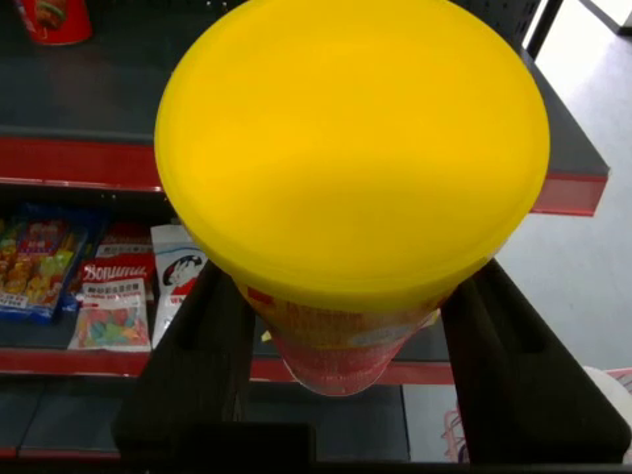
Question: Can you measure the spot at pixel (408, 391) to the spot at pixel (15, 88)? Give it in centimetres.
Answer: The distance is about 107.5 cm.

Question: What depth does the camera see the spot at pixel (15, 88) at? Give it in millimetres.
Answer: The depth is 435 mm.

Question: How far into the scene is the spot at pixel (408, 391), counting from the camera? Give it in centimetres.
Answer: I'd say 117.5 cm.

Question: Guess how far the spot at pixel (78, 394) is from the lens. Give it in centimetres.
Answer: Somewhere near 105.2 cm.

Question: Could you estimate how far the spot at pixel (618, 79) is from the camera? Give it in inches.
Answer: Close to 96.2 in.

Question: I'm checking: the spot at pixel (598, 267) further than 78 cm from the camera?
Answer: Yep

